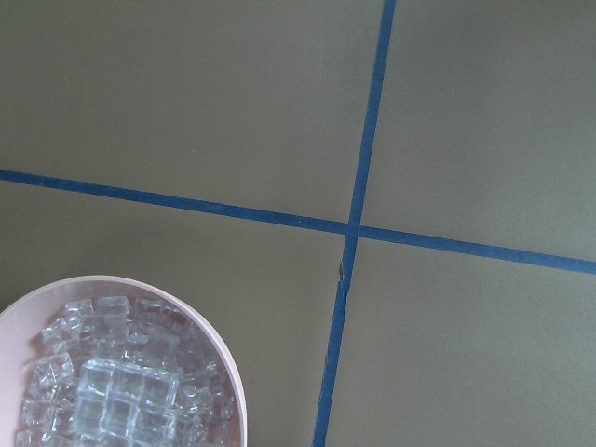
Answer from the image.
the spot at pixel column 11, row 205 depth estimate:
40.1 cm
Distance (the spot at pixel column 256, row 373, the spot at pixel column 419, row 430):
13.9 cm
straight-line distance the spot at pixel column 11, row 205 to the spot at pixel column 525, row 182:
46.0 cm
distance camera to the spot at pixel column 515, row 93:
36.9 cm
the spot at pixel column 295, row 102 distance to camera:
38.7 cm
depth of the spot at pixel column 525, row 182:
36.0 cm
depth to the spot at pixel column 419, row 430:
34.6 cm
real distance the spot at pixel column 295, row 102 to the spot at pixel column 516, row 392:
30.4 cm
